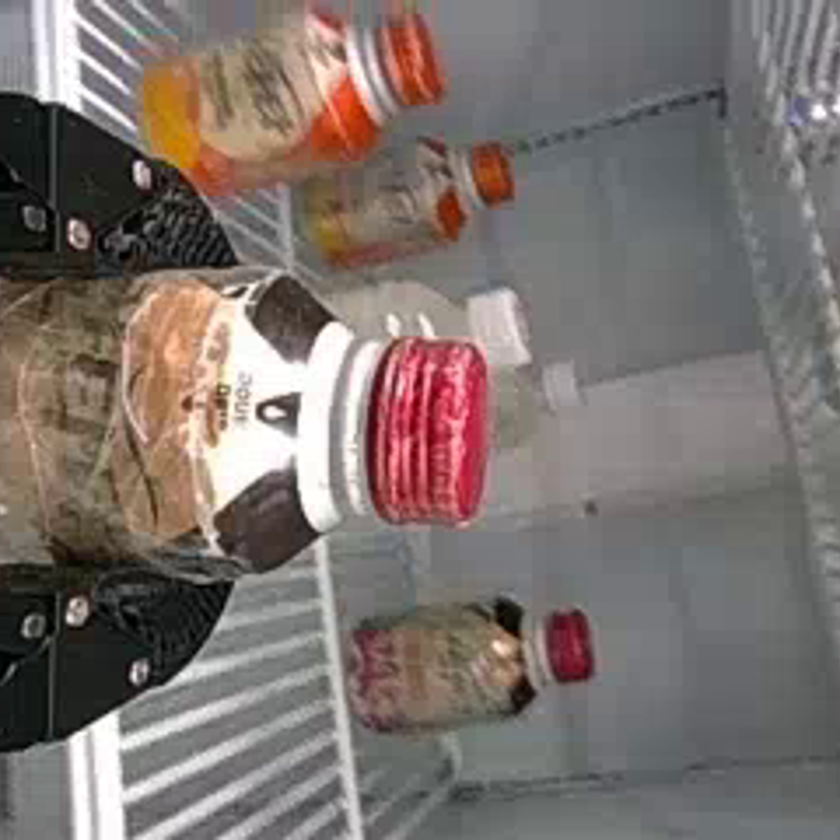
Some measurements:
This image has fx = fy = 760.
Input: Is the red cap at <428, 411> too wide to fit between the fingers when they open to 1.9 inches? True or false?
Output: False
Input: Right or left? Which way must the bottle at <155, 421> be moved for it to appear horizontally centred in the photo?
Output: Right
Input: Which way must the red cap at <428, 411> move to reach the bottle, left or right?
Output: Left
